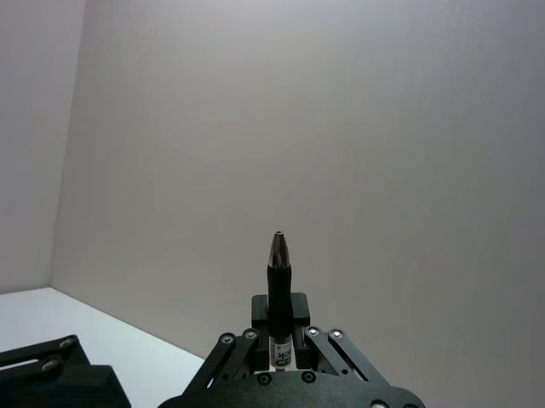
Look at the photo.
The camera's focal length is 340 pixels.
Depth-wise, of the spot at pixel (x=31, y=31) and the spot at pixel (x=486, y=131), the nearer is the spot at pixel (x=486, y=131).
Depth-wise, of the spot at pixel (x=225, y=283) and the spot at pixel (x=419, y=376), the nearer is the spot at pixel (x=419, y=376).
Depth-wise, of the spot at pixel (x=429, y=179) and the spot at pixel (x=324, y=270), the nearer is the spot at pixel (x=429, y=179).
Along the camera's viewing axis, the spot at pixel (x=14, y=319) is fifty-seven centimetres out.
The real-world distance between the spot at pixel (x=419, y=376) and the spot at pixel (x=14, y=319) is approximately sixty-four centimetres.
